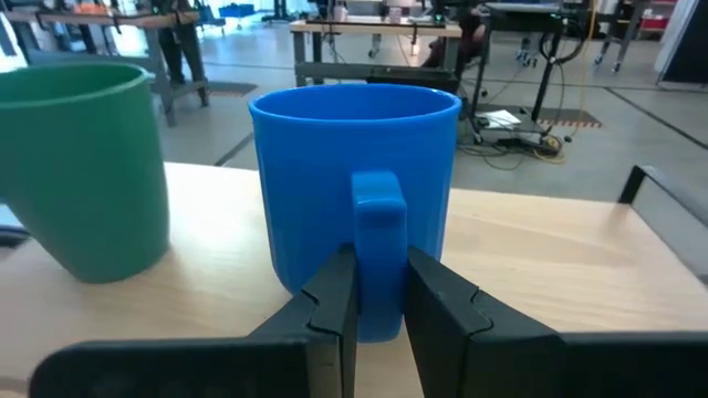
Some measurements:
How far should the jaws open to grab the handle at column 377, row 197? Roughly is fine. 12 millimetres
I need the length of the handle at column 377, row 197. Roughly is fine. 49 millimetres
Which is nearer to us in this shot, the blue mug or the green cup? The blue mug
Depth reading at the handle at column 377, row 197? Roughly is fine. 91 millimetres
